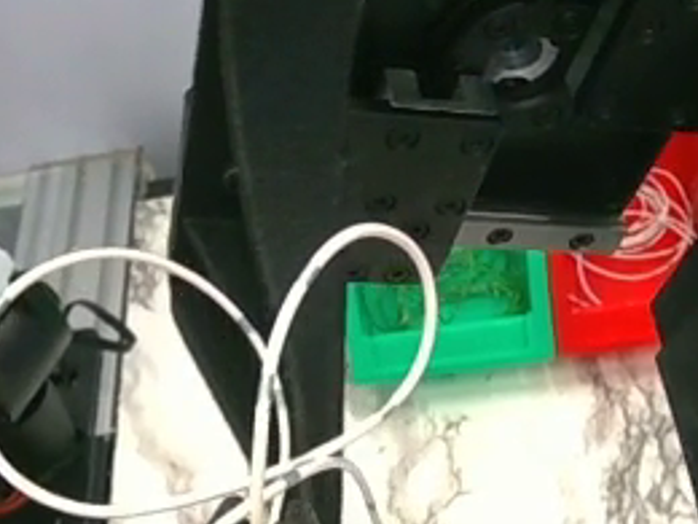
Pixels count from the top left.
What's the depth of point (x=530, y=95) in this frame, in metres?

0.209 metres

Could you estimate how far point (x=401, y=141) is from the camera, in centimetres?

20.5 centimetres

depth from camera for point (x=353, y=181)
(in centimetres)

21.1 centimetres

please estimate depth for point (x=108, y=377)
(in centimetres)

69.6 centimetres

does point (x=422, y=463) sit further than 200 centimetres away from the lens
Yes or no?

No

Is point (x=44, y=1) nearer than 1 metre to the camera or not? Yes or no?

Yes

